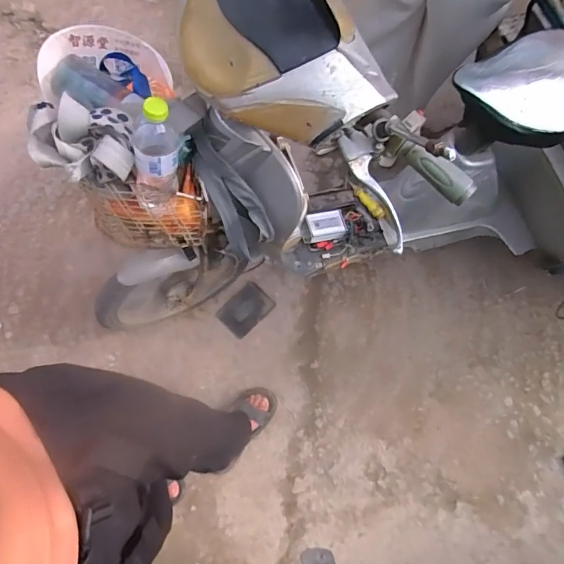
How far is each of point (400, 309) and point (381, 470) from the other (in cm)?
52.2

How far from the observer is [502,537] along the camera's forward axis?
1290 mm

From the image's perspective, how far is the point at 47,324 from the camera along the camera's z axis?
1.415 meters

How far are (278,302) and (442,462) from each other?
0.733 meters

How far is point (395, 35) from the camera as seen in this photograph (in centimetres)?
109.0

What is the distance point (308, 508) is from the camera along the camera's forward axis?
4.278 feet

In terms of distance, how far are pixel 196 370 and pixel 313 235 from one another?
0.588m

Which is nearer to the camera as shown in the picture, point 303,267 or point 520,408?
point 303,267

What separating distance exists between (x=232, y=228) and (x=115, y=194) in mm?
206

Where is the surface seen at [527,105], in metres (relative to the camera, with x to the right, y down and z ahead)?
(0.456, -0.329, 0.790)

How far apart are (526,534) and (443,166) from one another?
52.71 inches

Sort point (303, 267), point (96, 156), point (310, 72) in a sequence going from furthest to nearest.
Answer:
point (303, 267)
point (96, 156)
point (310, 72)

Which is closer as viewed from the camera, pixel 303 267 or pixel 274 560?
pixel 303 267

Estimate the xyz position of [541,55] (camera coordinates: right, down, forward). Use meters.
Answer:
(0.488, -0.427, 0.800)

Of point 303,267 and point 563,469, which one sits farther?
point 563,469

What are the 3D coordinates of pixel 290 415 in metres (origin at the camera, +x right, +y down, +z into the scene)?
(0.026, 0.425, 1.352)

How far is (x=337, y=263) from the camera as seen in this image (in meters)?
1.150

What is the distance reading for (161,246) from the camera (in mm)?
834

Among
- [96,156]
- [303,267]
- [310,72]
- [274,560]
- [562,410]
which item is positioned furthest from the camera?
[562,410]

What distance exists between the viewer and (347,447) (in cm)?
134.5

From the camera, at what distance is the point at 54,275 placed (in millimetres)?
1460

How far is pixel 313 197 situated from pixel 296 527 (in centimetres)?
99.7

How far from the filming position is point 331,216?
45.58 inches
